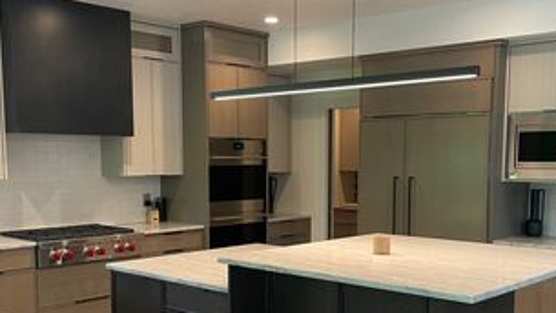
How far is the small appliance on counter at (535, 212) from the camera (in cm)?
537.9
